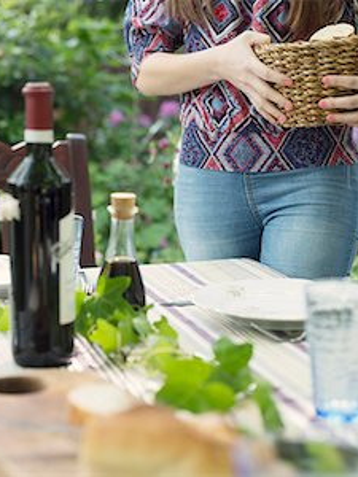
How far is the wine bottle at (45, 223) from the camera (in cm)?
178.8
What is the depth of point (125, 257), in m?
1.966
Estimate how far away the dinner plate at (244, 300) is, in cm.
205.7
